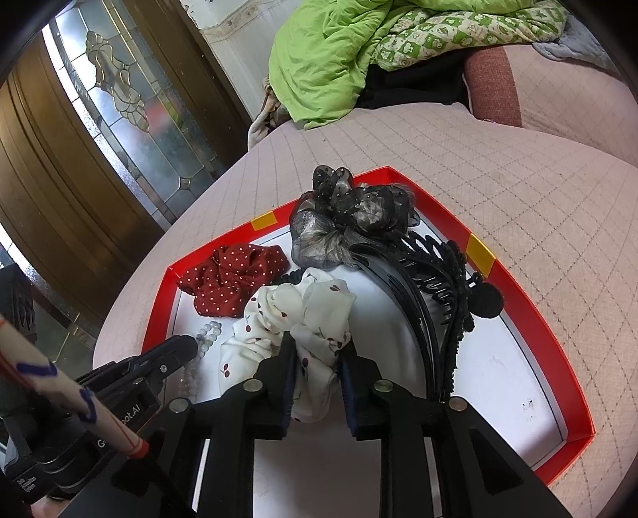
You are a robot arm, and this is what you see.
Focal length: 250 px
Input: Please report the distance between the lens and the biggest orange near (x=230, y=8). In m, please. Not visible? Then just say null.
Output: null
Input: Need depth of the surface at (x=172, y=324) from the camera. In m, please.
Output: 0.213 meters
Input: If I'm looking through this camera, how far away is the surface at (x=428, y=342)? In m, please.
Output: 0.091 meters
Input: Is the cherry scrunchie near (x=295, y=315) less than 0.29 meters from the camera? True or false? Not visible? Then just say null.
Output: True
